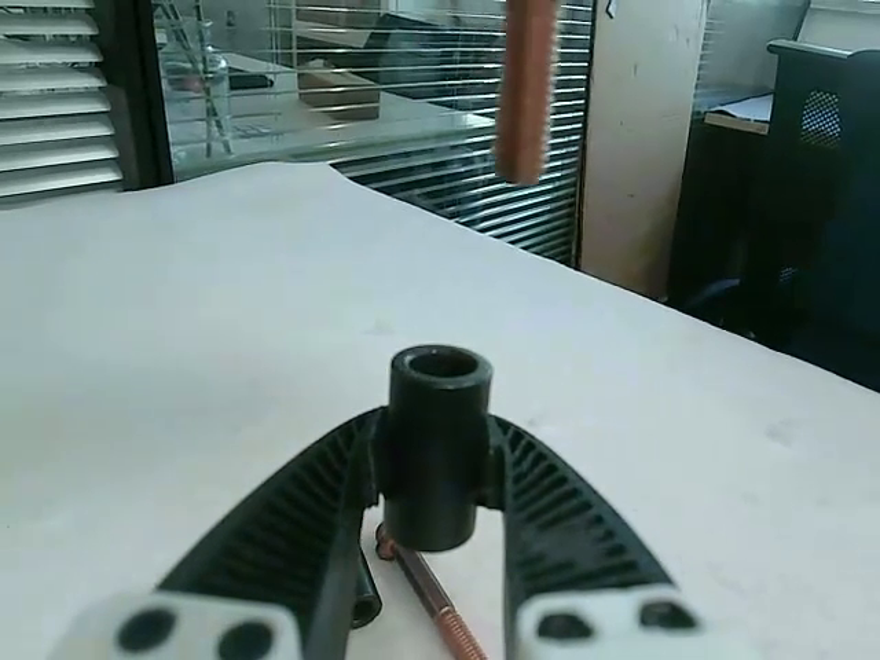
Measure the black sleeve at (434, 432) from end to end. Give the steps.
Real size ≈ 4.3 cm
Endpoints: (421, 550), (445, 345)
Size in the image = √((445 - 421)² + (550 - 345)²) = 206 px
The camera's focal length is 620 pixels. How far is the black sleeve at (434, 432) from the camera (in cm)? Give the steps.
Distance = focal length × real size / size in the image = 620 × 4.3 / 206 = 12.9 cm
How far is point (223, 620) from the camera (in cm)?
7.3
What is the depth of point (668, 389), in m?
0.408
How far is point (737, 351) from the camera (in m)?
0.465
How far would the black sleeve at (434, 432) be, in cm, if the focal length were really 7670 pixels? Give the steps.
Distance = focal length × real size / size in the image = 7670 × 4.3 / 206 = 160.1 cm
